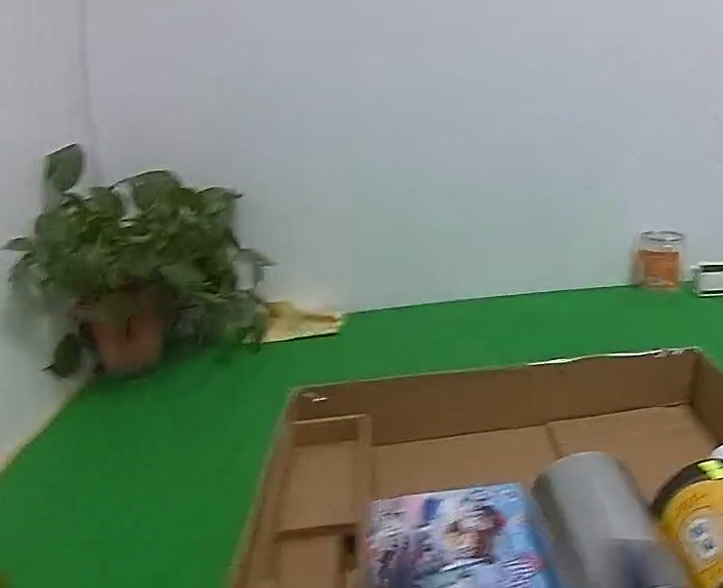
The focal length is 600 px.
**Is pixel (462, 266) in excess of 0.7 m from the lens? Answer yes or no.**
yes

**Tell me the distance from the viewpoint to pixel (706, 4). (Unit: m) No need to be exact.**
0.87 m or so.

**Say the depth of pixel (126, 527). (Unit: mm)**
About 538 mm from the camera.

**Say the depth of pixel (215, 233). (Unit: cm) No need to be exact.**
It's roughly 95 cm from the lens.

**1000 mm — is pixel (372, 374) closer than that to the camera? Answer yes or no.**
yes

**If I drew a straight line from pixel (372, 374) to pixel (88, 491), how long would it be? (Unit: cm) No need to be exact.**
Close to 40 cm.

